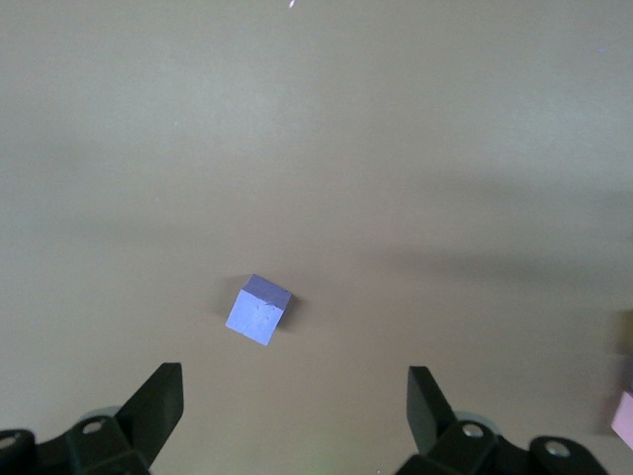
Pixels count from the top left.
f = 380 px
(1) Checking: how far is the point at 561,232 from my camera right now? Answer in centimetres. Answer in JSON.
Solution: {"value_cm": 49.7}
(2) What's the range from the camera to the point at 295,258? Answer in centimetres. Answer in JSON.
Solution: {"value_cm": 53.6}
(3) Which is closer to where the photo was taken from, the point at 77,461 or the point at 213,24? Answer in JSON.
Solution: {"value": "point at 77,461"}
